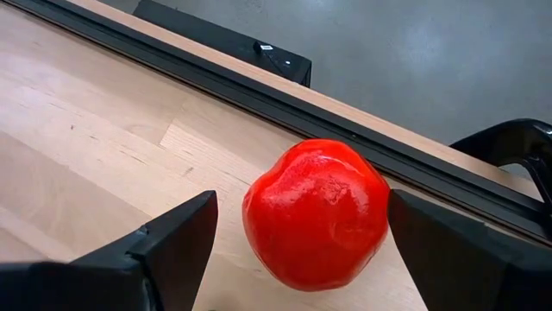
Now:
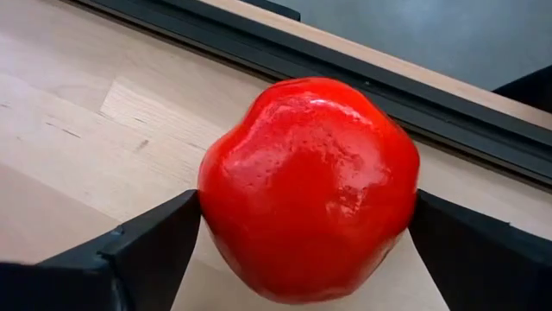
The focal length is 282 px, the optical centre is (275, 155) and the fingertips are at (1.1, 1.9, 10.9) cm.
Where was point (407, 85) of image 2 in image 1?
[381, 139]
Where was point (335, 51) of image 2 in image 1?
[333, 113]
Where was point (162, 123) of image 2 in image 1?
[205, 156]
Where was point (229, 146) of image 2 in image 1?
[266, 184]
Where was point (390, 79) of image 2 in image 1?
[369, 134]
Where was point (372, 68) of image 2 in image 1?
[358, 126]
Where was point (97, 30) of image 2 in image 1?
[161, 86]
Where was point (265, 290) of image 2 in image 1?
[287, 280]
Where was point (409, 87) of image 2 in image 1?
[382, 141]
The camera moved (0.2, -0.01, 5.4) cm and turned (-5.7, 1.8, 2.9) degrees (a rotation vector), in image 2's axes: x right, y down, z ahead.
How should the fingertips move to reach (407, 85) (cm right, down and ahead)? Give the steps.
In image 1: (381, 139)
Lens distortion: small
Without the rotation = (381, 139) rotated by (5.7, -1.8, -2.9) degrees = (371, 106)
Shift in x = 371 − 407 = -36 px
Pixels from centre = 371 − 275 = 96 px
Depth = (focal length × move right − pixels from centre × move ahead) ÷ shift = (282 × 0.2 − 96 × 5.4) ÷ (-36) = (56.4 − 518.4) ÷ (-36) = -462 ÷ (-36) = 12.8 cm
Right of the camera = (x − centre x) × depth ÷ focal length = (407 − 275) × 12.8 ÷ 282 = 6.0 cm
Down from the camera = (y − centre y) × depth ÷ focal length = (85 − 155) × 12.8 ÷ 282 = -3.2 cm
From the fingertips = (right, down, depth) − fingertips = (6.0, -3.2, 12.8) − (1.1, 1.9, 10.9) = (4.9, -5.1, 1.9) cm
Would the fingertips close on that exact spot? no
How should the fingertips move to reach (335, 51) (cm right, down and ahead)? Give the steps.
In image 1: (333, 113)
Lens distortion: small
Without the rotation = (333, 113) rotated by (5.7, -1.8, -2.9) degrees = (322, 81)
Shift in y = 81 − 51 = 30 px
Pixels from centre = 81 − 155 = -74 px
Depth = (focal length × move down − pixels from centre × move ahead) ÷ shift = (282 × (-0.01) − (-74) × 5.4) ÷ 30 = (-2.82 − (-399.6)) ÷ 30 = 396.78 ÷ 30 = 13.2 cm
Right of the camera = (x − centre x) × depth ÷ focal length = (335 − 275) × 13.2 ÷ 282 = 2.8 cm
Down from the camera = (y − centre y) × depth ÷ focal length = (51 − 155) × 13.2 ÷ 282 = -4.9 cm
From the fingertips = (right, down, depth) − fingertips = (2.8, -4.9, 13.2) − (1.1, 1.9, 10.9) = (1.7, -6.8, 2.3) cm
Would the fingertips close on that exact spot? no
